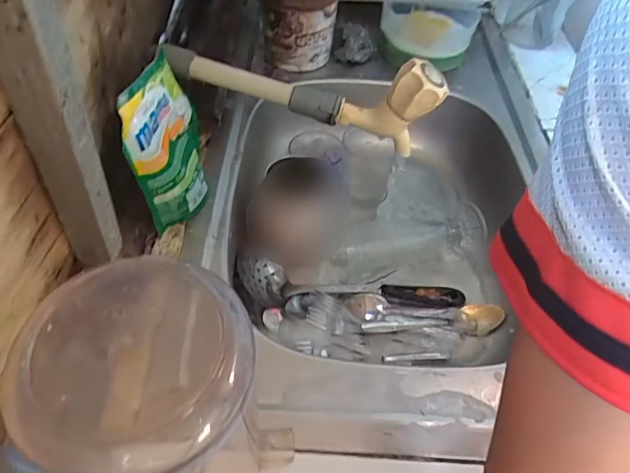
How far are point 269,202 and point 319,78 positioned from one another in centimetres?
24.4

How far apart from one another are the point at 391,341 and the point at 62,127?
422 mm

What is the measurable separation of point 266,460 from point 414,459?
0.12m

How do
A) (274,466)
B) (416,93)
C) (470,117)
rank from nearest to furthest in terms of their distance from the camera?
1. (274,466)
2. (416,93)
3. (470,117)

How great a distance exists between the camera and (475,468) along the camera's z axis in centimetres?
37.5

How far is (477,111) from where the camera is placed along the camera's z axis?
778 millimetres

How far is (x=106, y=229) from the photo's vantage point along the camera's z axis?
1.222 ft

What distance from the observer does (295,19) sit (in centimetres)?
66.0

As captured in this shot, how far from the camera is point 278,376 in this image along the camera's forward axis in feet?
1.35

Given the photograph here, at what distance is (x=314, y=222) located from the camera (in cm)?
67.2

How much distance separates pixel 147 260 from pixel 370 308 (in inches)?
15.39

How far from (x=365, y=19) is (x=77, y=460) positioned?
0.80 m

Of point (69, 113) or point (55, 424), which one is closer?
point (55, 424)

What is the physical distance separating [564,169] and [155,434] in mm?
211

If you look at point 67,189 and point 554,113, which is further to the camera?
point 554,113

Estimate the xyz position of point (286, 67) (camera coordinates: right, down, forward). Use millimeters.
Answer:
(-45, -270, 726)

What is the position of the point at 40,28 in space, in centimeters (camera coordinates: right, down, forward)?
(-14.6, -11.1, 23.6)

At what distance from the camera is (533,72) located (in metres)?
0.76

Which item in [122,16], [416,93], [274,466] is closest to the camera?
[274,466]

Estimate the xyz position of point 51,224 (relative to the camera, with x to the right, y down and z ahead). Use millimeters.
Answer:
(-212, -10, 358)

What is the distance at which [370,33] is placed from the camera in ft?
2.49

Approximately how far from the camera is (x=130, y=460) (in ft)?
0.61

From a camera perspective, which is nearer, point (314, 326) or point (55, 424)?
point (55, 424)
